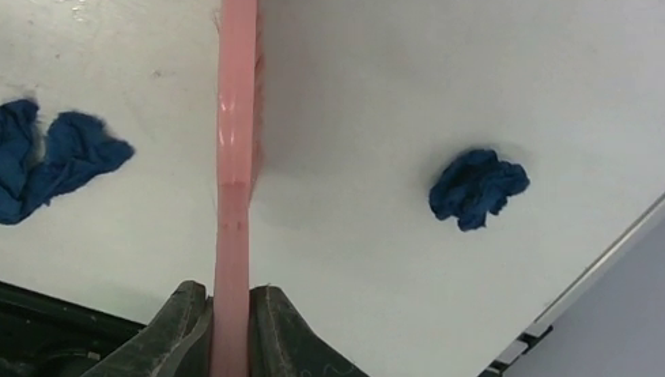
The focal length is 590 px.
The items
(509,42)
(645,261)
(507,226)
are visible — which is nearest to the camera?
(509,42)

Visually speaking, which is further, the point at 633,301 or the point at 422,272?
the point at 633,301

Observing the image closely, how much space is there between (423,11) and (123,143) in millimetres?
147

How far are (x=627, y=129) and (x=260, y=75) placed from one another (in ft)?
0.607

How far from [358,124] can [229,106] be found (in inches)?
5.56

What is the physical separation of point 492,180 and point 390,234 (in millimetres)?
62

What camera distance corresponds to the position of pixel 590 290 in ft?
1.329

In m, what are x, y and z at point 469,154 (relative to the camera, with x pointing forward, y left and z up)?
(0.305, -0.066, 0.016)

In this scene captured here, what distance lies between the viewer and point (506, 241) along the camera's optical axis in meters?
0.345

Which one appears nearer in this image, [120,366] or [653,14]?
[120,366]

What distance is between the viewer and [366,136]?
0.962 feet

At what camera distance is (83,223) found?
0.955ft

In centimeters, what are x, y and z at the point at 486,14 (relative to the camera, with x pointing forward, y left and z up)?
(27.1, -6.5, 7.5)

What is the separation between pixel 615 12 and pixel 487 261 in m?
0.141

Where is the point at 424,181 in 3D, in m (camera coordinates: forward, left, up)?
(0.313, -0.046, 0.003)

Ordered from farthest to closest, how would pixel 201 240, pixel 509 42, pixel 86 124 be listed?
pixel 201 240
pixel 509 42
pixel 86 124

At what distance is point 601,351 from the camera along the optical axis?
0.398 metres

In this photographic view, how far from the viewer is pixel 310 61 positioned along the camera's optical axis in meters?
0.267

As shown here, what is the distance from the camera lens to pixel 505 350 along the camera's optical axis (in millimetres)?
410

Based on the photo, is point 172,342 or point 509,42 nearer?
point 172,342

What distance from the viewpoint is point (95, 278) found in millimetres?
312

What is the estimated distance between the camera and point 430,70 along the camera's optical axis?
0.920 ft

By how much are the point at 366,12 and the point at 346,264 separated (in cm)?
14.0
